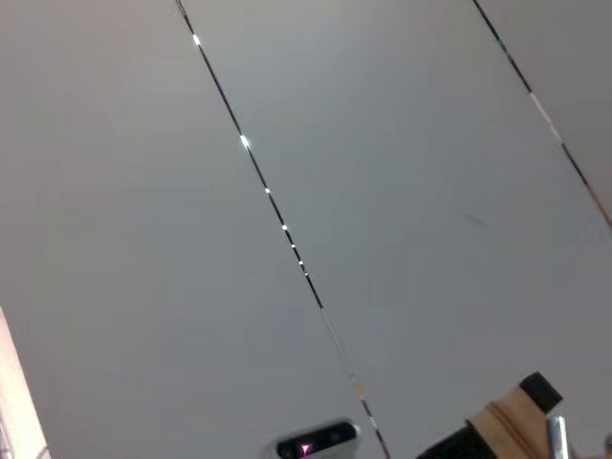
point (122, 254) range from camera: 81 cm
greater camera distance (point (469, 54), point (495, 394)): point (469, 54)
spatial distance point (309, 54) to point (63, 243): 45 cm
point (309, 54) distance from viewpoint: 87 cm
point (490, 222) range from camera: 80 cm
